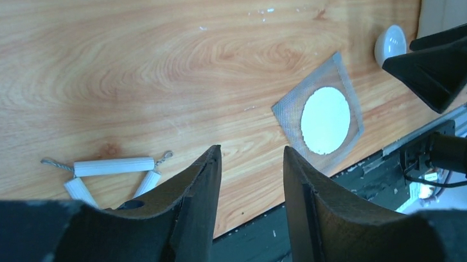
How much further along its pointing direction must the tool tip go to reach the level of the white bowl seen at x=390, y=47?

235 millimetres

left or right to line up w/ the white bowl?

Right

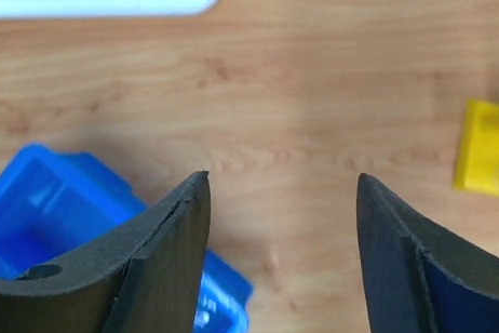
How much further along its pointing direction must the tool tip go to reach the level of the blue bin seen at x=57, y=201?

119 millimetres

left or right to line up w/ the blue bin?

Left

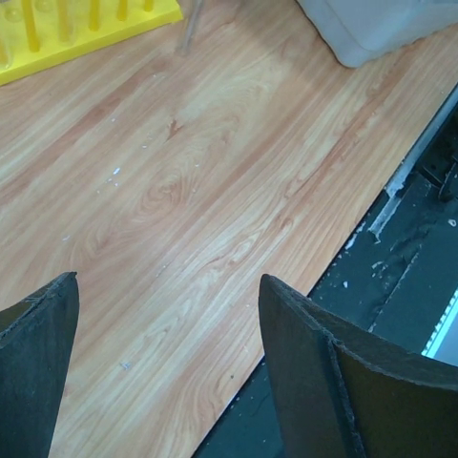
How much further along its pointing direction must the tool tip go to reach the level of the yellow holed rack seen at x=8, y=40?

302 millimetres

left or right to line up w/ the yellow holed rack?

Left

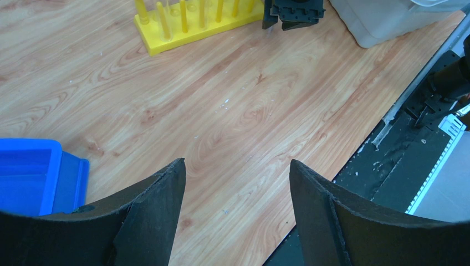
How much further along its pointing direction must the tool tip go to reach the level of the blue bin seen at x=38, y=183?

68 millimetres

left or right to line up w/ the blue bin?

Left

